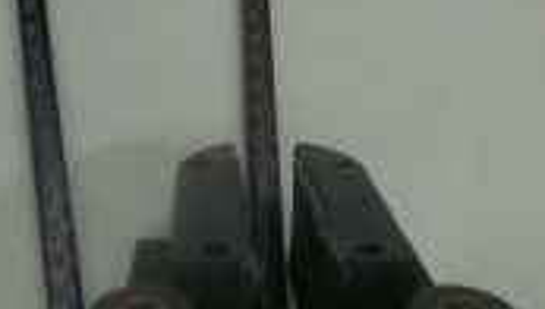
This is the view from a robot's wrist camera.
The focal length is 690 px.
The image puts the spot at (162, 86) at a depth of 12 cm.
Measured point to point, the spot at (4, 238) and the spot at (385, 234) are 6 cm apart.
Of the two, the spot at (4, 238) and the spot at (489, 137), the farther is the spot at (489, 137).
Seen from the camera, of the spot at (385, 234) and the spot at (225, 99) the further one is the spot at (225, 99).
